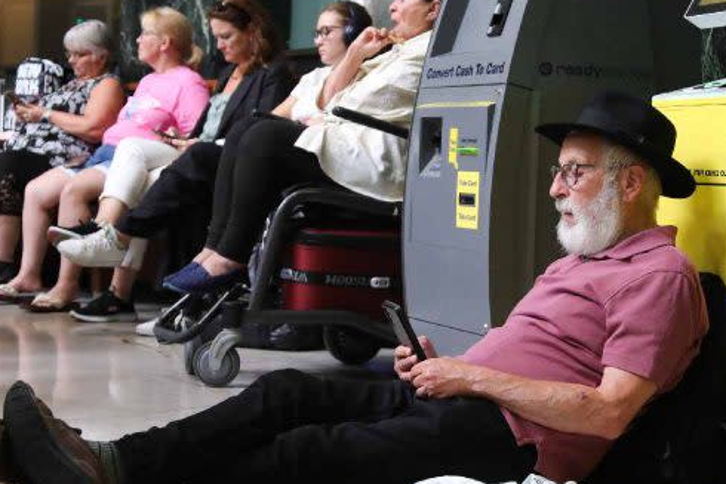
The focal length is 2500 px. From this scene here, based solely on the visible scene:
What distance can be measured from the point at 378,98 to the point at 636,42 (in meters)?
1.19

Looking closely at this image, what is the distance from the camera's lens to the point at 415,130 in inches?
264

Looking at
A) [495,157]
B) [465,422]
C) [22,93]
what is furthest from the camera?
[22,93]

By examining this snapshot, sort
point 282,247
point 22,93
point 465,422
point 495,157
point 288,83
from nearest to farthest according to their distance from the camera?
point 465,422 → point 495,157 → point 282,247 → point 288,83 → point 22,93

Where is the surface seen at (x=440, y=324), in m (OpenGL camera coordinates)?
(0.20, -0.21, -6.48)

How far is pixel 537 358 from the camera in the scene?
438 cm

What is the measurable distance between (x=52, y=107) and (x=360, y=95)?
3943 mm

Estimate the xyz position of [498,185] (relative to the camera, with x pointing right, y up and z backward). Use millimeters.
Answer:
(329, 137, -6087)

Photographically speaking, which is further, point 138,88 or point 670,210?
point 138,88

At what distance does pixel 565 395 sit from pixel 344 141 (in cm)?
313

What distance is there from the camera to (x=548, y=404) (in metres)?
4.16

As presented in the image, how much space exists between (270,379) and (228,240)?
3051mm

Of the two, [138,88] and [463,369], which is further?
[138,88]

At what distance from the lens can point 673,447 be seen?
14.4ft

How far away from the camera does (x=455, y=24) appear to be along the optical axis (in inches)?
260

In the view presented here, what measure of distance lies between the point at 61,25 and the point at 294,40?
6349 millimetres

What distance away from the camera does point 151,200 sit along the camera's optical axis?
28.2 ft

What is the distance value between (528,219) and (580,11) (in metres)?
0.53

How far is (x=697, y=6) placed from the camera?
17.9ft

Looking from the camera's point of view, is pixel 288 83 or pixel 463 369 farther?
pixel 288 83

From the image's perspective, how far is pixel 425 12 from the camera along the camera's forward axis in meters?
7.40

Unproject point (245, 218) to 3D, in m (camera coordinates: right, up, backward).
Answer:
(-0.34, 0.07, -7.29)

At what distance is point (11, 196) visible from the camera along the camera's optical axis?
1095cm
